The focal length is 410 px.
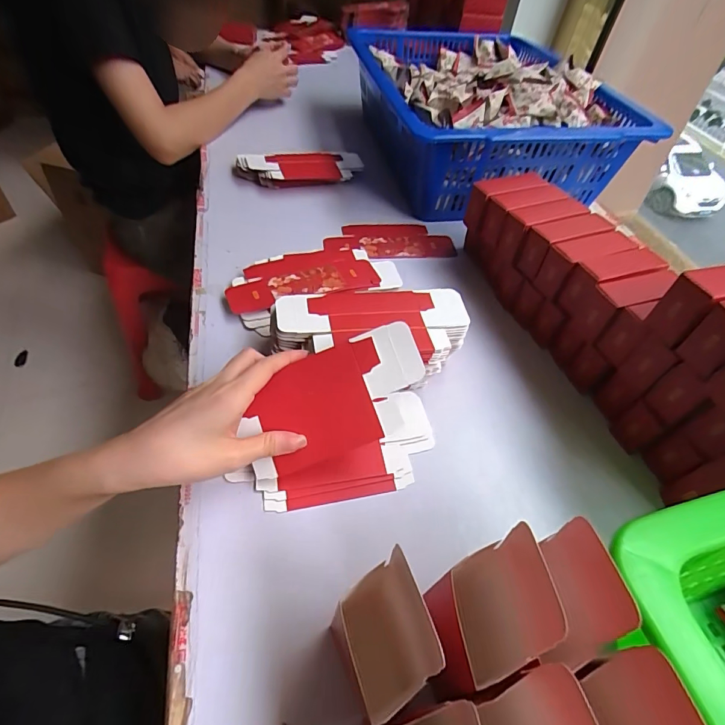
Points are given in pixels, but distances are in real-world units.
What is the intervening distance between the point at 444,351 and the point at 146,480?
0.831ft

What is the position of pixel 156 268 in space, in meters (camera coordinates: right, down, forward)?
(-0.466, -0.213, 0.933)

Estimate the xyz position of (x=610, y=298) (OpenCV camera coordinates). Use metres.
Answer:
(0.225, -0.058, 0.374)

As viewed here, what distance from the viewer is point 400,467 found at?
349 mm

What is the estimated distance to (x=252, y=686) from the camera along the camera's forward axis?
25.2 cm

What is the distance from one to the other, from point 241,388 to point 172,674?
179mm

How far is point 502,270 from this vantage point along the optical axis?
1.580 ft

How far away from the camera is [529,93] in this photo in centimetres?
57.2

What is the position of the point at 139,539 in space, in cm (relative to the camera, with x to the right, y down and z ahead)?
(-49.9, 39.6, 92.4)

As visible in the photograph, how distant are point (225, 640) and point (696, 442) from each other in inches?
15.01

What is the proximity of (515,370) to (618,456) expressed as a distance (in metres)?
0.12

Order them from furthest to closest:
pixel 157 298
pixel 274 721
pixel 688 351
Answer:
pixel 157 298, pixel 688 351, pixel 274 721

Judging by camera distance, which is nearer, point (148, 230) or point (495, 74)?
point (495, 74)

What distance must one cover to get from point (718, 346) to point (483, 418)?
0.19 metres

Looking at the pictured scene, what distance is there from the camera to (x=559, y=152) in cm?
56.6

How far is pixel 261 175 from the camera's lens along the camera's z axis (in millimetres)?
600

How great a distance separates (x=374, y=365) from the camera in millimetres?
317

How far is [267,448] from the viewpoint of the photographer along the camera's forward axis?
30.5 cm

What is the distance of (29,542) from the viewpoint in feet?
0.95

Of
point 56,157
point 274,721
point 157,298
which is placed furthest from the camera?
point 56,157

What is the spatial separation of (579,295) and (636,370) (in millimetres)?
90

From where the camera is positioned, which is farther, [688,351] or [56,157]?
[56,157]
